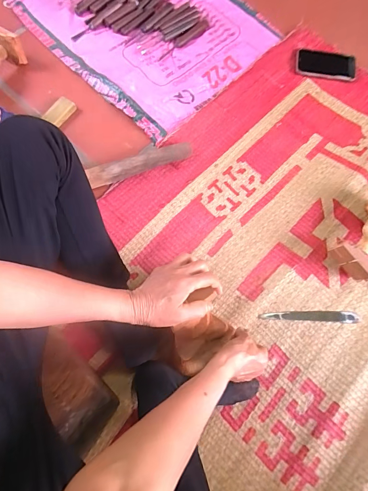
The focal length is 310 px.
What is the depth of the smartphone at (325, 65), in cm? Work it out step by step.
Edge pixels: (295, 61), (356, 69)
Physical size across the line of sight ≈ 15.2 cm
Apparent size = √((356 − 295)² + (69 − 61)²) = 62 px
Depth = focal length × physical size / apparent size = 310 × 15.2 / 62 = 76.0 cm
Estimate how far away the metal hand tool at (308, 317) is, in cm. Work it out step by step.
Edge pixels: (259, 314), (359, 319)
Physical size across the line of sight ≈ 19.8 cm
Apparent size = √((359 − 259)² + (319 − 314)²) = 100 px
Depth = focal length × physical size / apparent size = 310 × 19.8 / 100 = 61.4 cm
